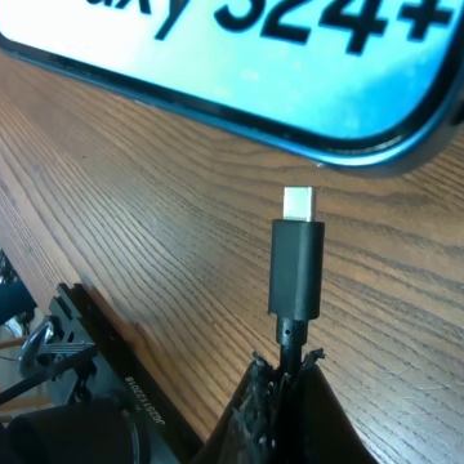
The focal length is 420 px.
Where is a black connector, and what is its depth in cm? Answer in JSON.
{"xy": [297, 245], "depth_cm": 9.0}
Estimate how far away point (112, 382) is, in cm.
29.1
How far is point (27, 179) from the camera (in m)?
0.47
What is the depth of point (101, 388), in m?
0.30
